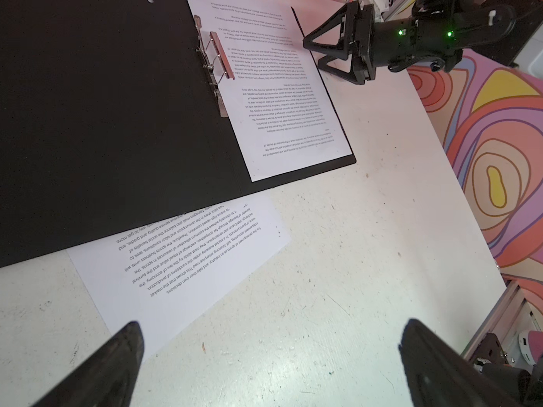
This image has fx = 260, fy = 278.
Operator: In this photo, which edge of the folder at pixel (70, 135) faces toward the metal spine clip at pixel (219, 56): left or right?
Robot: right
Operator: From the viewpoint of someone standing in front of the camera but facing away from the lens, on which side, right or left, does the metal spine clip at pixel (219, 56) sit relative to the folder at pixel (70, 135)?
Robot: right
